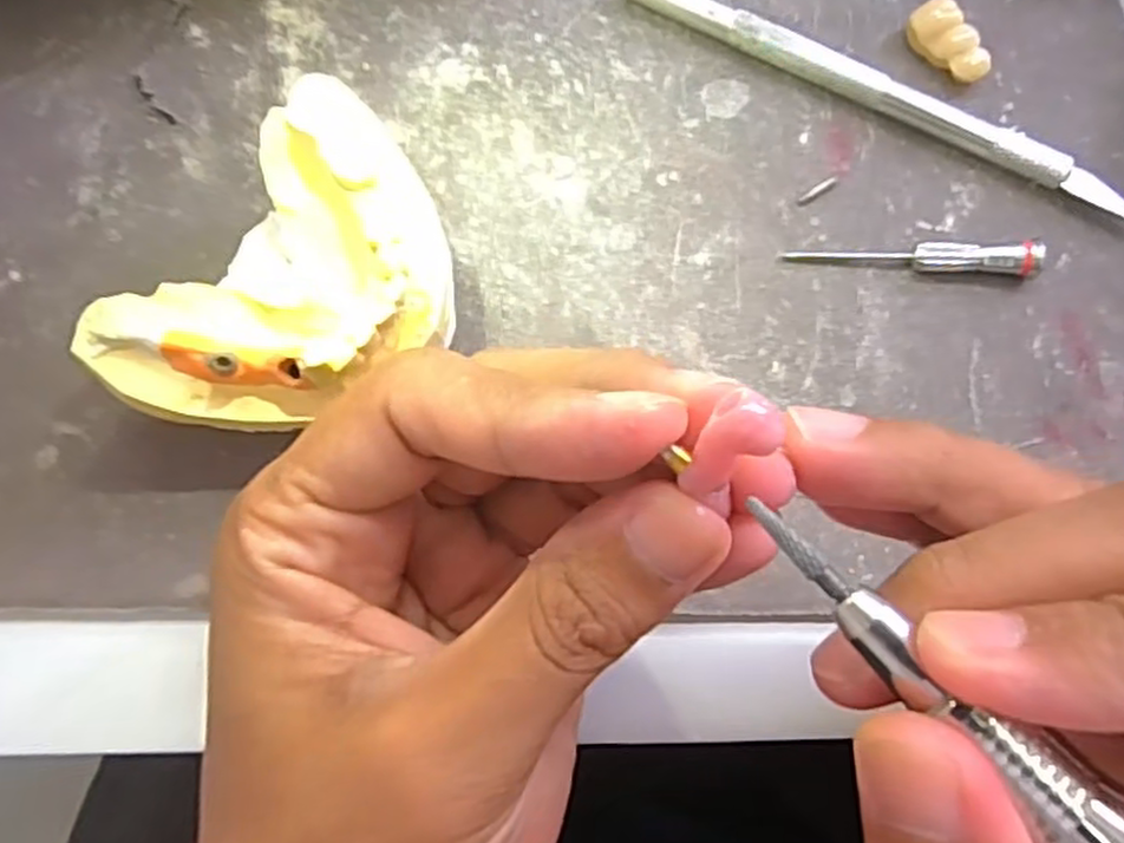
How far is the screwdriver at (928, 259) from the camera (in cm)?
19.5
